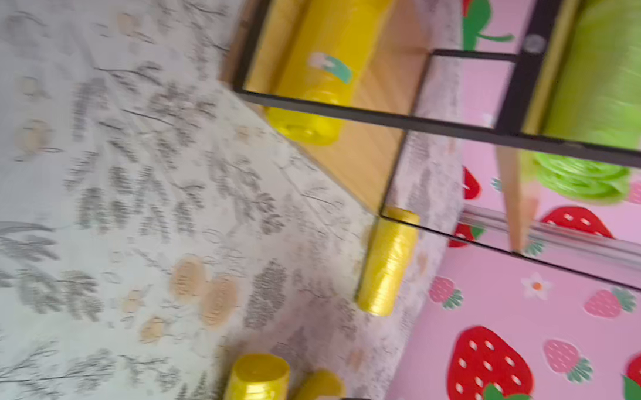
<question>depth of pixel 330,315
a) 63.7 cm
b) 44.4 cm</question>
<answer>b) 44.4 cm</answer>
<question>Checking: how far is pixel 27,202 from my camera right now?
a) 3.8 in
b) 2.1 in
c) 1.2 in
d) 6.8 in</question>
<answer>d) 6.8 in</answer>
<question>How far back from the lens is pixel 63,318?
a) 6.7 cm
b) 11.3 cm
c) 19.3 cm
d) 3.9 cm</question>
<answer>c) 19.3 cm</answer>
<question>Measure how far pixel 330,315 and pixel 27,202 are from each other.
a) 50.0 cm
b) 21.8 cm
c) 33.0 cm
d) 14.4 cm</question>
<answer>c) 33.0 cm</answer>
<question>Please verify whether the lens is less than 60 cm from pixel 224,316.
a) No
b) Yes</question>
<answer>b) Yes</answer>
